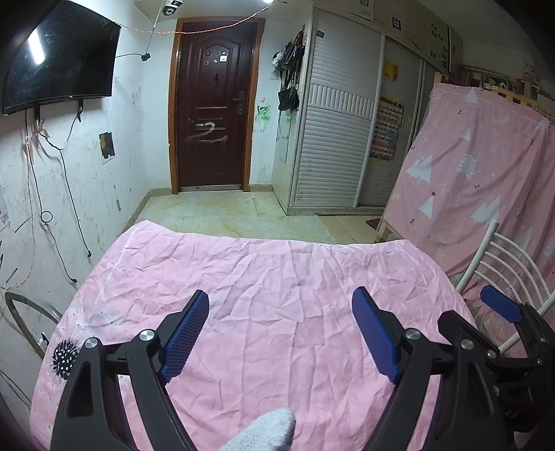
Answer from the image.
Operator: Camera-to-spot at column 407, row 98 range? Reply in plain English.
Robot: Along the camera's viewing axis, the spot at column 407, row 98 is 1.59m out.
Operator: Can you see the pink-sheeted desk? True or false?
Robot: True.
